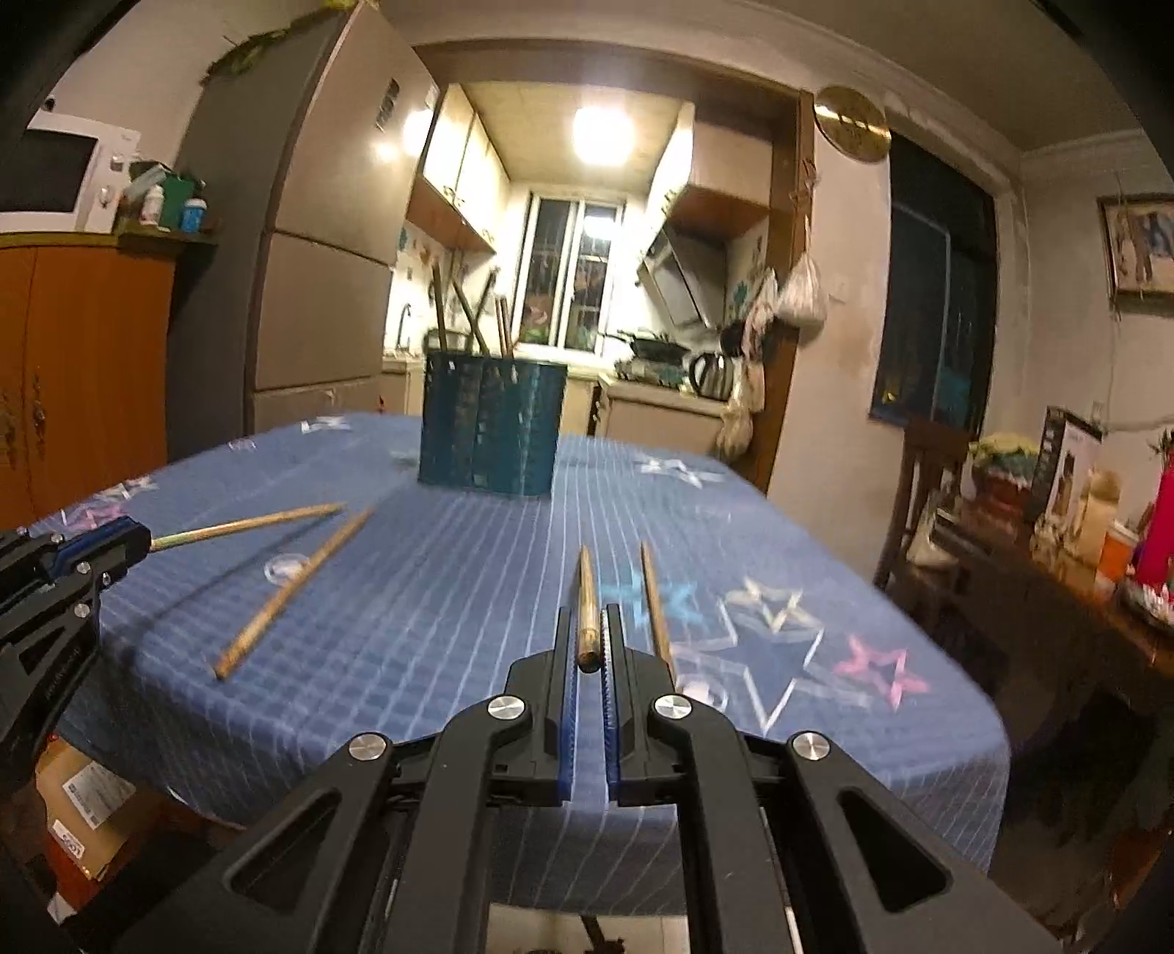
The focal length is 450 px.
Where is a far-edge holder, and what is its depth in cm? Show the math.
Pixel: (489, 425)
Edges: (422, 414), (559, 434)
Apparent span = sqrt((559 - 422)^2 + (434 - 414)^2) = 138 px
Actual span: about 14.3 cm
Depth = focal length * actual span / apparent span = 450 * 14.3 / 138 = 46.6 cm
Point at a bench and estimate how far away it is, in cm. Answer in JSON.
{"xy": [456, 609], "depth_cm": 24.5}
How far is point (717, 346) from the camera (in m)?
2.224
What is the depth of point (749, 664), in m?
0.228
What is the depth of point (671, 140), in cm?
194.9
